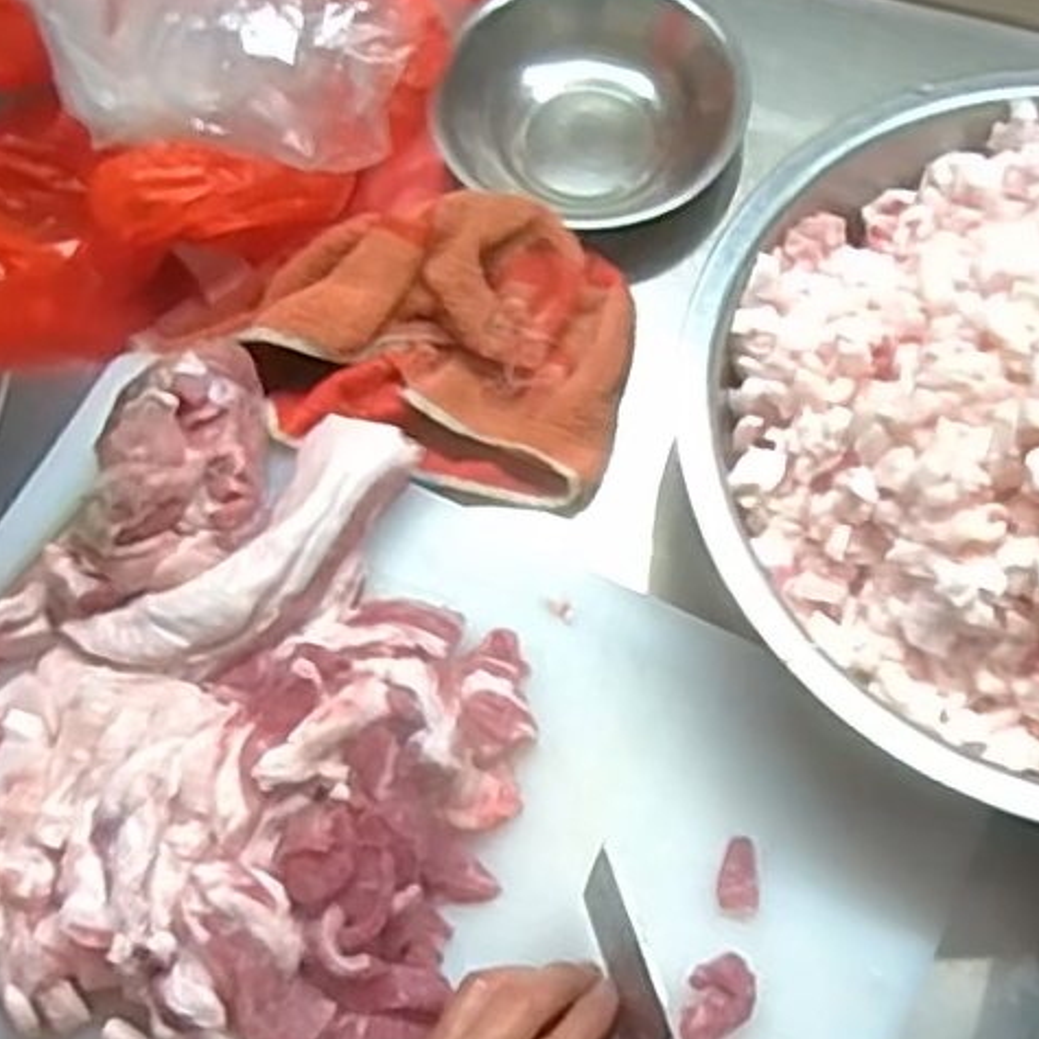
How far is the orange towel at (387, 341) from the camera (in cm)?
62.1
